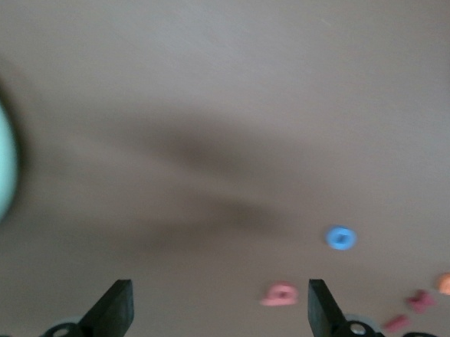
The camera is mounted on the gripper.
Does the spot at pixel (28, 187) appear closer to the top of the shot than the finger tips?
yes
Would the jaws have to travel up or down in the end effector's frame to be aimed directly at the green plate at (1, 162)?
up
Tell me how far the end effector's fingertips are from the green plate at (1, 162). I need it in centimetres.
~21.2 cm
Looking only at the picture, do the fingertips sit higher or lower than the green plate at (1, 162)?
lower
